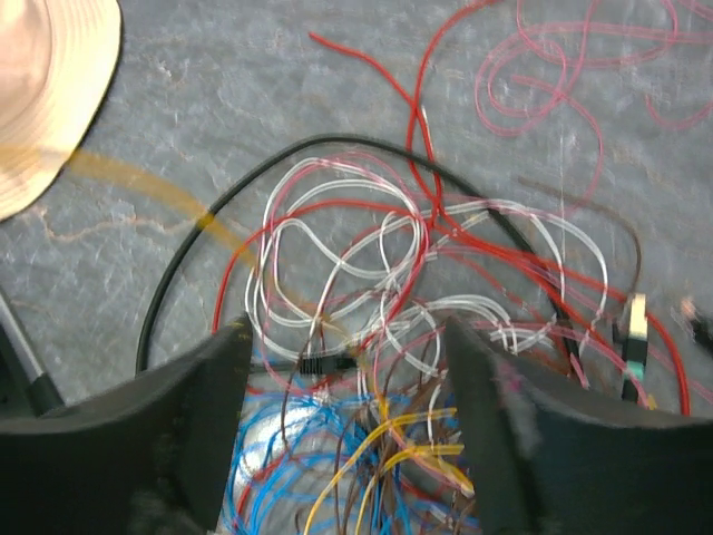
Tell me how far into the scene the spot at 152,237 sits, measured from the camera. 33.6 cm.
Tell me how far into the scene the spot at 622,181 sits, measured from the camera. 26.2 cm.
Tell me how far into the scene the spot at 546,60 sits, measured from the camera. 29.7 cm.
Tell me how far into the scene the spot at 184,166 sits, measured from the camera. 34.8 cm.
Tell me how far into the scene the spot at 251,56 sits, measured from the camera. 36.5 cm.
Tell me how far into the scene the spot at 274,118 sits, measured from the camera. 33.9 cm.
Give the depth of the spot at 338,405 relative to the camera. 25.5 cm.
